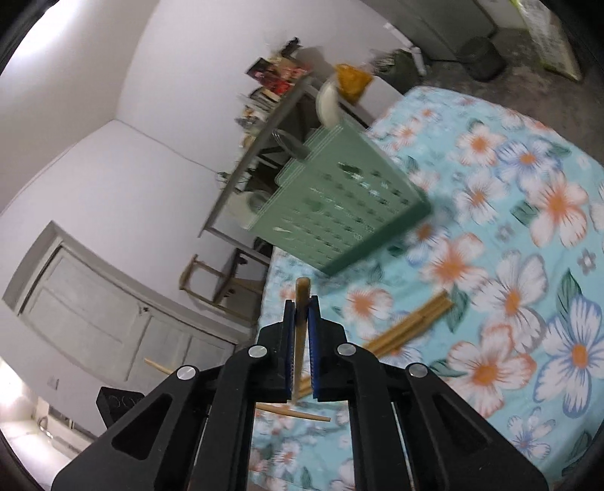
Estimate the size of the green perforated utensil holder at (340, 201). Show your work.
Actual size ≈ 14.9 cm
Edges: (288, 163), (376, 248)
Apparent size = √((376 - 288)² + (248 - 163)²) = 122 px
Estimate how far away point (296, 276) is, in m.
0.400
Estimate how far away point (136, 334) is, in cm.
144.1
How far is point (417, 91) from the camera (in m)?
0.338
